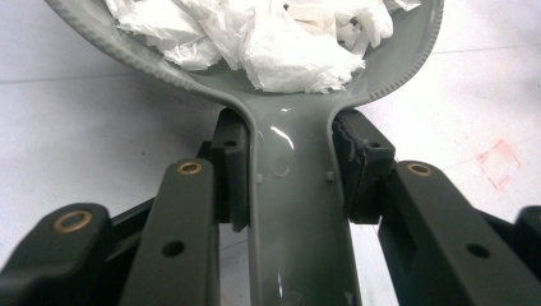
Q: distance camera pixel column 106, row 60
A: 133 mm
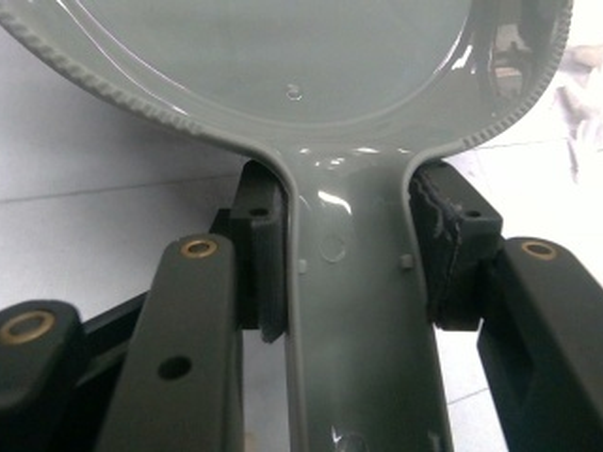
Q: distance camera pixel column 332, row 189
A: 100 mm
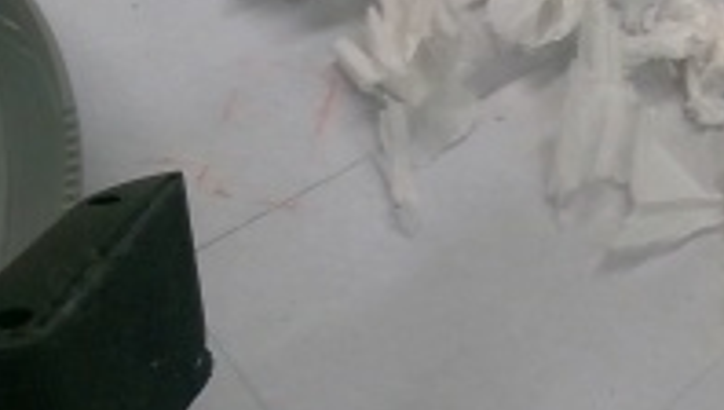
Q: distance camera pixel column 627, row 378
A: 172 mm
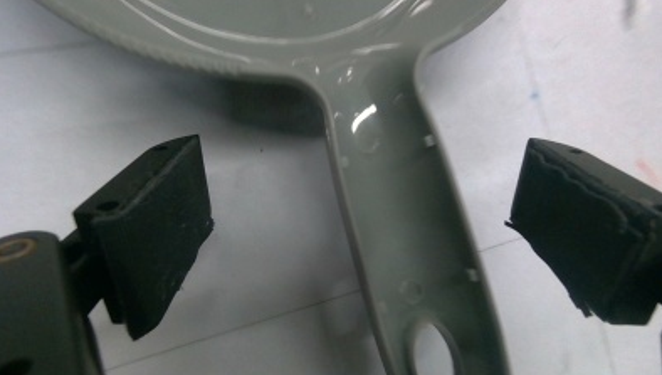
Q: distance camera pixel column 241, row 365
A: 107 mm
